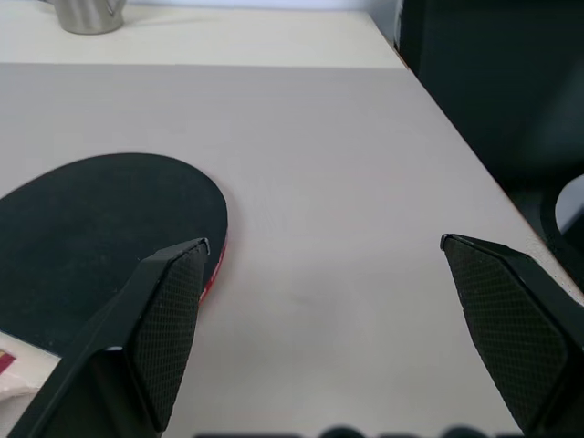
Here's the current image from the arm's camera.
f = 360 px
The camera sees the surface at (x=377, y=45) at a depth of 508mm.
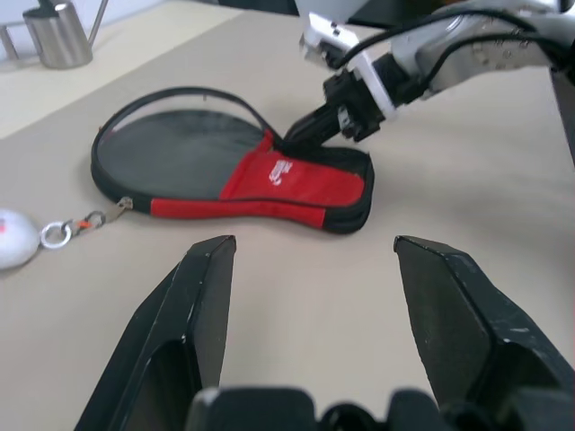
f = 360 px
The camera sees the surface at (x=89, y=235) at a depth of 292mm.
